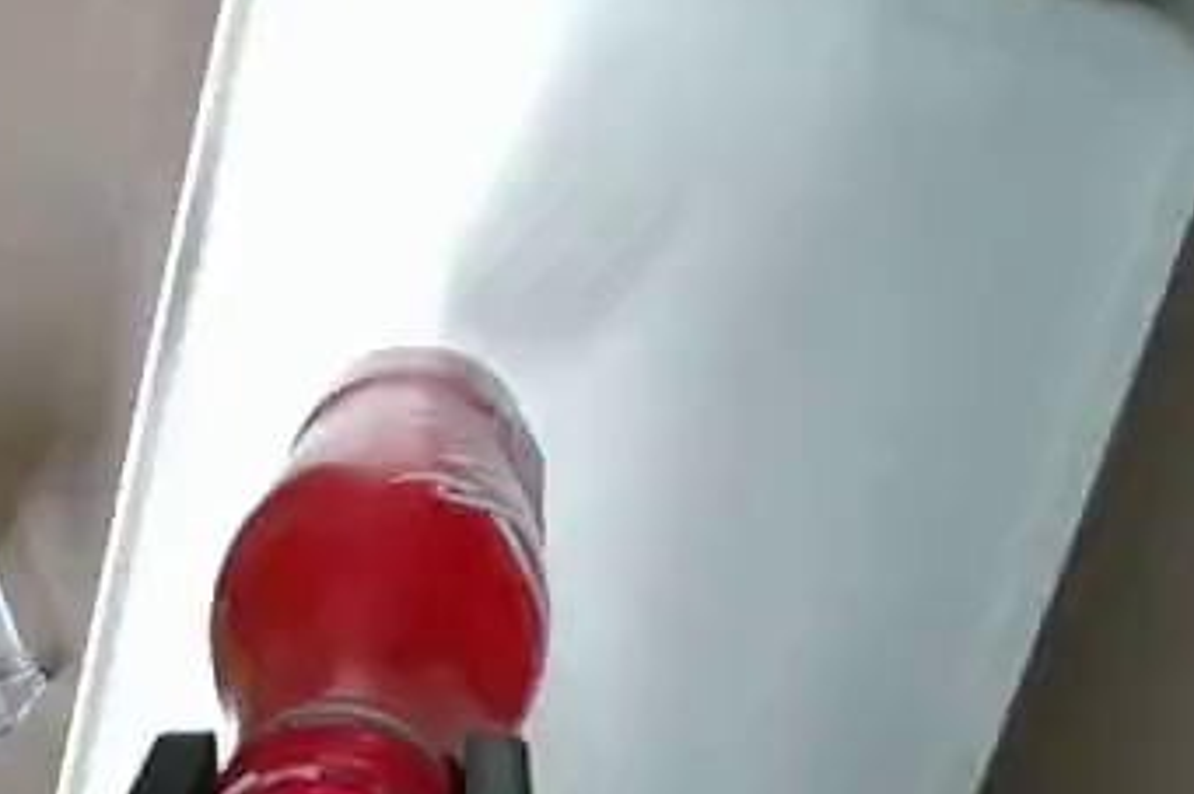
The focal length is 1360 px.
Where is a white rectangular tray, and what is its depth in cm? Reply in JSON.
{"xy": [796, 166], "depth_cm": 37.7}
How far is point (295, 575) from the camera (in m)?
0.185
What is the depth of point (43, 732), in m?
0.422
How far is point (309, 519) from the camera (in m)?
0.194
